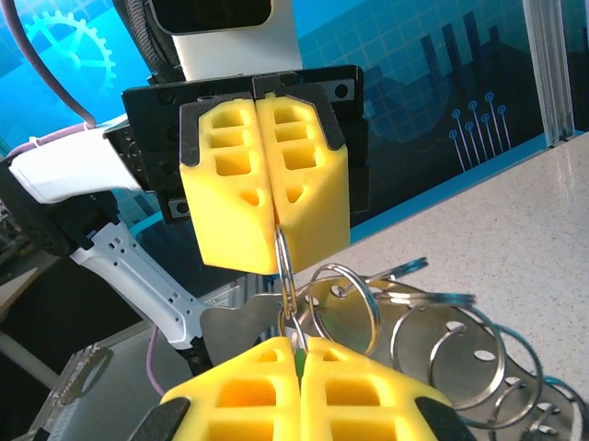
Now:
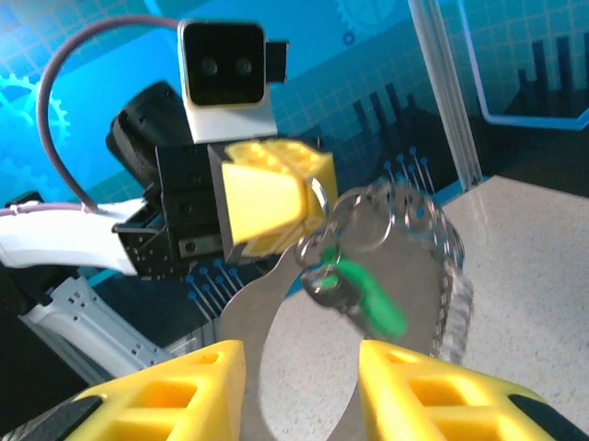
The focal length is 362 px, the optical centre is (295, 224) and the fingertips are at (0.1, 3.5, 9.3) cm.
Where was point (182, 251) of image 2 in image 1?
[174, 211]
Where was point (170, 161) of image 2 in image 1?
[145, 109]
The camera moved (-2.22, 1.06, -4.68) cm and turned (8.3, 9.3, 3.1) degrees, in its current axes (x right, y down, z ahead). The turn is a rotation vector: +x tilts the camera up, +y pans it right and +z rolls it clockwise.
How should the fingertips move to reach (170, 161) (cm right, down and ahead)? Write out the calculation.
Match in image 1: (145, 109)
Lens distortion: small
Corrected for the turn = (145, 109) rotated by (-8.3, -9.3, -3.1) degrees = (72, 168)
Disparity in x = 72 − 170 = -98 px
Pixels from centre = 72 − 295 = -223 px
Depth = (focal length × move right − pixels from centre × move ahead) ÷ disparity = (362 × (-2.22) − (-223) × (-4.68)) ÷ (-98) = (-803.64 − 1043.64) ÷ (-98) = -1847.28 ÷ (-98) = 18.8 cm
Right of the camera = (x − centre x) × depth ÷ focal length = (170 − 295) × 18.8 ÷ 362 = -6.5 cm
Down from the camera = (y − centre y) × depth ÷ focal length = (161 − 224) × 18.8 ÷ 362 = -3.3 cm
Offset = (right, down, depth) − fingertips = (-6.5, -3.3, 18.8) − (0.1, 3.5, 9.3) = (-6.6, -6.8, 9.5) cm
Is that point where the fingertips would close? no
